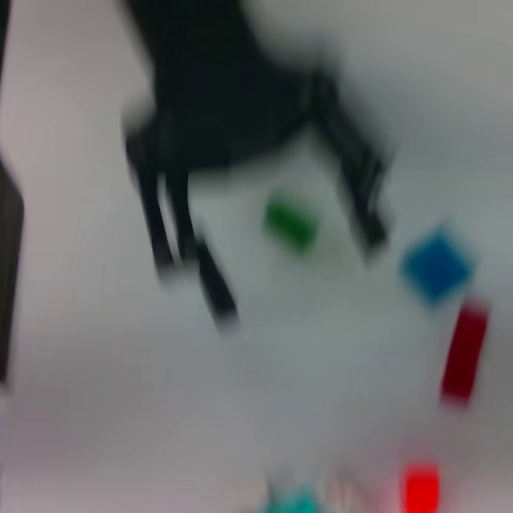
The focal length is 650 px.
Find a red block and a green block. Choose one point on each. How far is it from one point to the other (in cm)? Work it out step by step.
Red block: pixel (470, 326), depth ~ 35.1 cm
Green block: pixel (288, 221), depth ~ 37.7 cm
Gap across the image ~ 11.6 cm
Depth gap = 37.7 - 35.1 = 2.6 cm
Distance = sqrt(gap across the image**2 + depth gap**2) = sqrt(11.6**2 + 2.6**2) = 11.9 cm
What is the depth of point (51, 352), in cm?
35.6
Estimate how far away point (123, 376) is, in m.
0.35
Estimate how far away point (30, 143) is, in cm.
39.9
